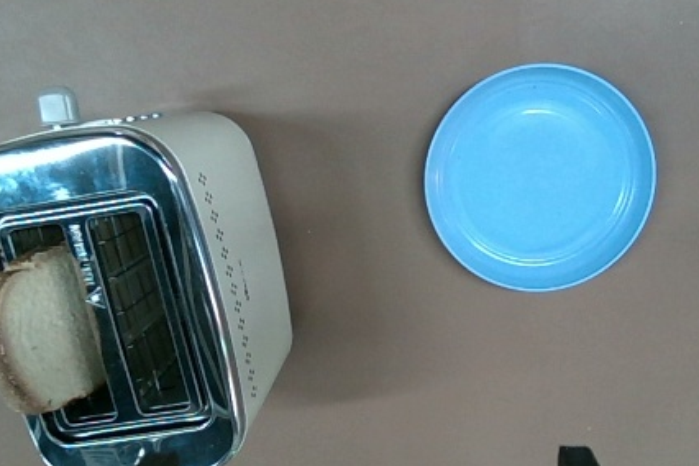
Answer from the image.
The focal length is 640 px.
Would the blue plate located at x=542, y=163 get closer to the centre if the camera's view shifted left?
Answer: No
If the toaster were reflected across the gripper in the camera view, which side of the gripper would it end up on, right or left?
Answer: Right
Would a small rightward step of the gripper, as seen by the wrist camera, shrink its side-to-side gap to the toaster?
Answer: No
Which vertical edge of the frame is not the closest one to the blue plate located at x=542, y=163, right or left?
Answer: Left
